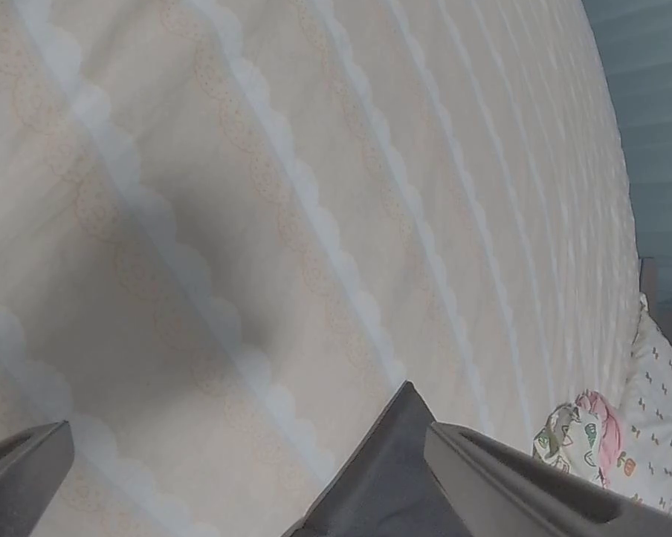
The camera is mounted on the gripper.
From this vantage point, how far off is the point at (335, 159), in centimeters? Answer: I'd say 21.3 cm.
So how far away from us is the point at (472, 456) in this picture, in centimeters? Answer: About 8.2 cm.
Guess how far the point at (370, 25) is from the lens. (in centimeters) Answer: 23.3 cm or so.
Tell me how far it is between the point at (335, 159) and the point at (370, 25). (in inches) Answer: About 4.1 in.
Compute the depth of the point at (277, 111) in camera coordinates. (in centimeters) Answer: The point at (277, 111) sits about 18.5 cm away.
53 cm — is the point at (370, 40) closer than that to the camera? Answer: Yes.
